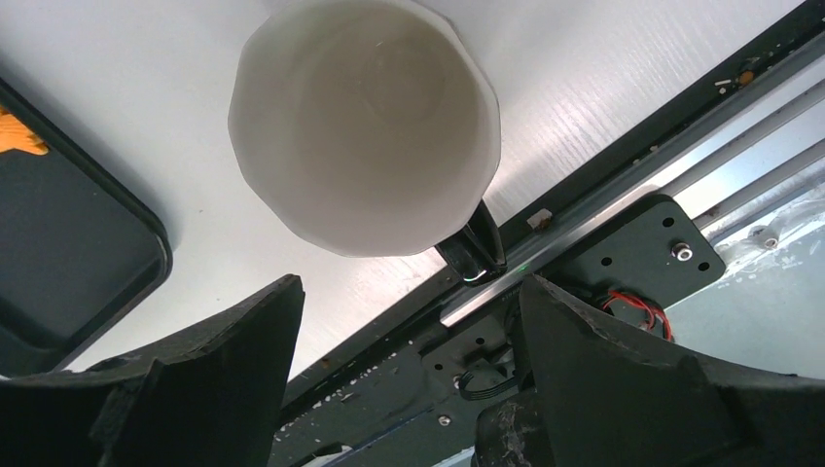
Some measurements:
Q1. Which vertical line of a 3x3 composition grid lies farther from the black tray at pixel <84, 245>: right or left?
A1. right

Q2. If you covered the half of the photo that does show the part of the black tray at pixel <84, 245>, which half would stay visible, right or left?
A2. right

